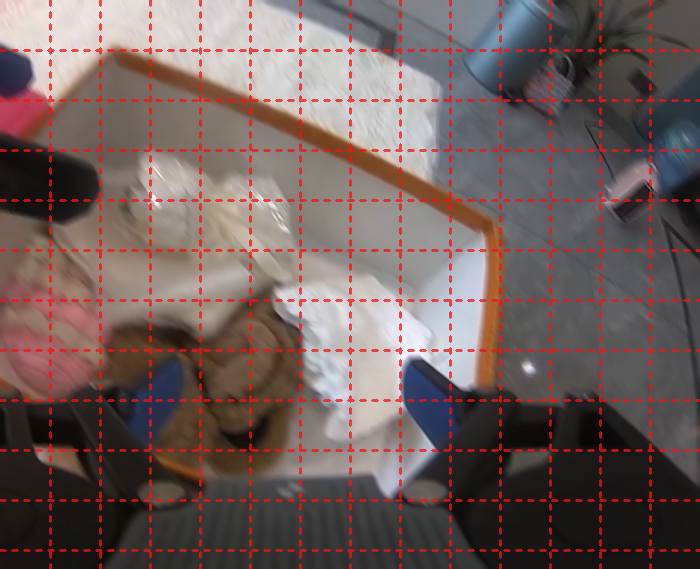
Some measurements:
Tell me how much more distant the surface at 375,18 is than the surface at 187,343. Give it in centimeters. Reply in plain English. 112.4 centimeters behind.
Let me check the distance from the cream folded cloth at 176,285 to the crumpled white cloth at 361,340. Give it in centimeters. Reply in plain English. Looks like 12.3 centimeters.
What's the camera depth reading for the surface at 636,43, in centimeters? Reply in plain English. That's 147.6 centimeters.
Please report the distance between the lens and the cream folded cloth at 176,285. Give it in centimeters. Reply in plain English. It's 24.2 centimeters away.
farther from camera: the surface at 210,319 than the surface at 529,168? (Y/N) N.
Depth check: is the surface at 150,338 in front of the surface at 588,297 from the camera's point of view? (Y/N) Y.
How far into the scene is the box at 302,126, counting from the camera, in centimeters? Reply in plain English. 26.7 centimeters.
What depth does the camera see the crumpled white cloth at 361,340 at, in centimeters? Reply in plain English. Close to 29.3 centimeters.
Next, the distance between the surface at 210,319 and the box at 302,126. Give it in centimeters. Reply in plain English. Somewhere around 13.0 centimeters.
